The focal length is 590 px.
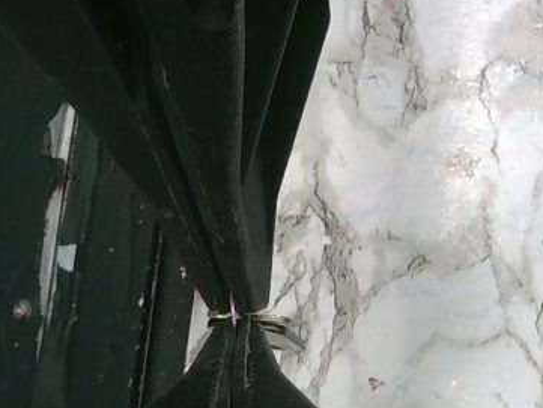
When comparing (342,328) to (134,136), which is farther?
(342,328)

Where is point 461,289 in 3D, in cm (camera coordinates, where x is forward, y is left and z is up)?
(31.7, -10.2, -4.6)

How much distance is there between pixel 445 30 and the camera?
345 millimetres

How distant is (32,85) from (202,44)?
12.45 inches

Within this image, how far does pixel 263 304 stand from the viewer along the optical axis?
0.483 ft

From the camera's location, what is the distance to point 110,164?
362 millimetres

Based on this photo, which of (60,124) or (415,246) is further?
(60,124)

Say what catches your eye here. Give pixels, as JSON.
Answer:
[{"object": "tiny silvery key", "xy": [283, 333]}]

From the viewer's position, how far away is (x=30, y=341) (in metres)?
0.35

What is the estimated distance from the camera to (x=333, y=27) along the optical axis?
356mm

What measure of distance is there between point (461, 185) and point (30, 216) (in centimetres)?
25.5

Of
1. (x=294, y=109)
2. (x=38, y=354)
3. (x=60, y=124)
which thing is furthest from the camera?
(x=60, y=124)

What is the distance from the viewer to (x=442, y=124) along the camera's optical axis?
0.34 meters

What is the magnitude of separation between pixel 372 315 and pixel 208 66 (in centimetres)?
24.5

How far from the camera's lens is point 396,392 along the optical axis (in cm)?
31.2

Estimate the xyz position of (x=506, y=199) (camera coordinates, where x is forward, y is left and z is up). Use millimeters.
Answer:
(322, -127, 2)

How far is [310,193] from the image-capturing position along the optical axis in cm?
34.0

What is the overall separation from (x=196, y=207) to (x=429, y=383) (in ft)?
0.76
